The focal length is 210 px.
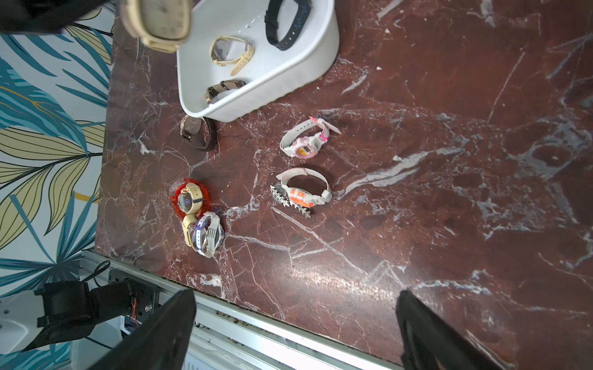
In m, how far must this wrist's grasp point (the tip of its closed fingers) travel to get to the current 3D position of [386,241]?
0.165

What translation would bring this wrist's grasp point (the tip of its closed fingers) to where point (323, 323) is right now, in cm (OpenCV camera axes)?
(3.9, 10.9, 15.6)

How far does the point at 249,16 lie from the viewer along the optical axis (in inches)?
13.00

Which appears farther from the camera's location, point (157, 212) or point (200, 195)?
point (157, 212)

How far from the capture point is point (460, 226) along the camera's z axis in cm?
19.5

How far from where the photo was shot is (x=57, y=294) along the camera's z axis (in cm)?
34.2

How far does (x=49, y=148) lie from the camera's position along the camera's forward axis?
56.1 centimetres

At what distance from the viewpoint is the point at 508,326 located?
0.574 feet

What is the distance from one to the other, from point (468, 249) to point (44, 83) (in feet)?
3.119

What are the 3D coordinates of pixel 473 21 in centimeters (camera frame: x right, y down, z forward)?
(17.7, -14.4, 20.1)

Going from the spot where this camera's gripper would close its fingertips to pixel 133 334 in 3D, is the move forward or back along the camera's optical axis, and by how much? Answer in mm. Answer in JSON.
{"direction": "back", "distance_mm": 26}

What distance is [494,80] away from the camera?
0.190 metres

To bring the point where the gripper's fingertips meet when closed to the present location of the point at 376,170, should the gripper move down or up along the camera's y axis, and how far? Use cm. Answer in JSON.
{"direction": "up", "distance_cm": 6.2}

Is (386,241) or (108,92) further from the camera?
(108,92)

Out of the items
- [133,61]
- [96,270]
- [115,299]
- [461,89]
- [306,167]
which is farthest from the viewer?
[133,61]

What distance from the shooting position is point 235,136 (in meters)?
0.346

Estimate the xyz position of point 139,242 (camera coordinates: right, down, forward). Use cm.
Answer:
(-34.1, 12.8, 46.8)

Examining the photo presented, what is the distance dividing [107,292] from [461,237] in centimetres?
57.8

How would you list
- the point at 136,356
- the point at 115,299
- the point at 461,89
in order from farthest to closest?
1. the point at 115,299
2. the point at 461,89
3. the point at 136,356

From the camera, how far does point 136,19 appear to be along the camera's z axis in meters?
0.114

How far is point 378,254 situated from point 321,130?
15.5 centimetres

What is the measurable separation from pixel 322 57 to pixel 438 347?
9.73 inches

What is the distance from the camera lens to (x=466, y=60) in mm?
201

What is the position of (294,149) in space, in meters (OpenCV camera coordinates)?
(0.004, -0.037, 0.255)

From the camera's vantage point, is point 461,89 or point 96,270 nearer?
point 461,89

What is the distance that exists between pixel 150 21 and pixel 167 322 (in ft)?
0.467

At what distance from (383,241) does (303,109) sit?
7.25 inches
